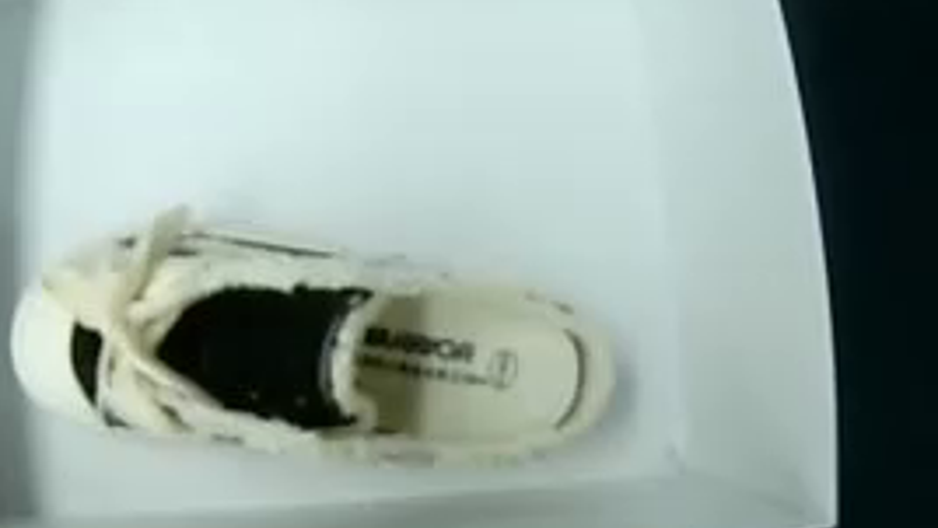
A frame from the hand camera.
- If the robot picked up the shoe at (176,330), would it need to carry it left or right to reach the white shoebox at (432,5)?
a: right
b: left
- a
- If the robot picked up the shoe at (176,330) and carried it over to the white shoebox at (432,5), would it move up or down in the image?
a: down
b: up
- b
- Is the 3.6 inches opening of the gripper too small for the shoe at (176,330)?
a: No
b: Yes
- a
